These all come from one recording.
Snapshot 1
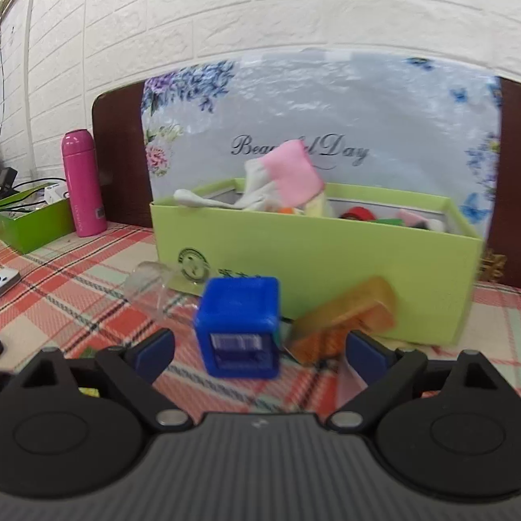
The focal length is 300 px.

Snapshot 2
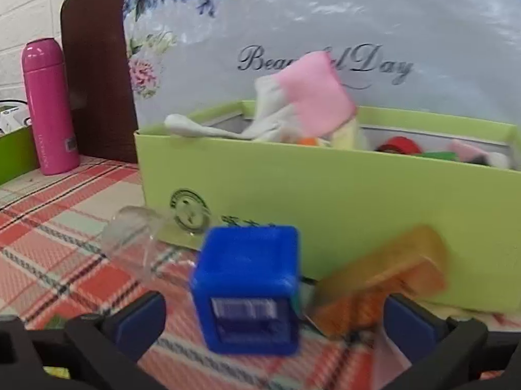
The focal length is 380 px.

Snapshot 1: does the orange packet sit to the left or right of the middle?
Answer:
Right
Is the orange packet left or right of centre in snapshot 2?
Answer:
Right
